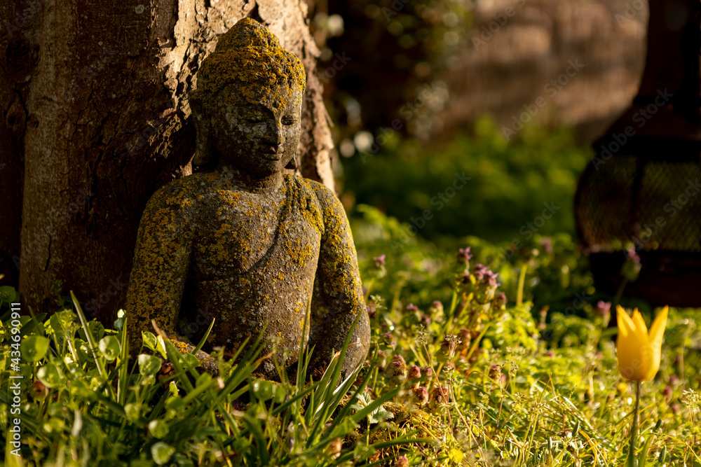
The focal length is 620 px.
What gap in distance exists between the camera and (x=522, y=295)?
3791 mm

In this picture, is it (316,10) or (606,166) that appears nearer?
(606,166)

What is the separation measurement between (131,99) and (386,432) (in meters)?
1.48

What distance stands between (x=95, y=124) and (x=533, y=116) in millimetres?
9254

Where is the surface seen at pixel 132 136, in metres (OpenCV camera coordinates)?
(-0.80, -0.36, 2.28)

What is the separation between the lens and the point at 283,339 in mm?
2029

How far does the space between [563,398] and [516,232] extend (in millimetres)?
5364

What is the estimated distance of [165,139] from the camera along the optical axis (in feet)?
7.54

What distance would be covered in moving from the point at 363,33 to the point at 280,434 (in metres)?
7.05

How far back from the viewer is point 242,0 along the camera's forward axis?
2.49m

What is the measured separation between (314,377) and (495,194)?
6337 mm

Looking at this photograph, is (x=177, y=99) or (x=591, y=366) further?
(x=591, y=366)

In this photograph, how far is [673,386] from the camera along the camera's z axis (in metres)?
3.12

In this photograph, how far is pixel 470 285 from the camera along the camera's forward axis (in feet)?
8.80

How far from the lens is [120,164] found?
7.50 ft

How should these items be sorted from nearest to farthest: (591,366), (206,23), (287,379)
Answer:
(287,379)
(206,23)
(591,366)

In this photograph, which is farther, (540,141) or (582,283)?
(540,141)

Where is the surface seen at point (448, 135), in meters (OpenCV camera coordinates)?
(1.63, -1.63, 10.34)

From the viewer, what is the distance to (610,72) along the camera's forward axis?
10711mm

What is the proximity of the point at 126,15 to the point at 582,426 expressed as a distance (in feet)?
7.24

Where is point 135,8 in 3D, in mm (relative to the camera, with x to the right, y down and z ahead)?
(-763, -801, 2213)

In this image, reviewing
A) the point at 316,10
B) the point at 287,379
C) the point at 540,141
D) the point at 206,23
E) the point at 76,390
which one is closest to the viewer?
the point at 76,390

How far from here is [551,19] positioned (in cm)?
1050
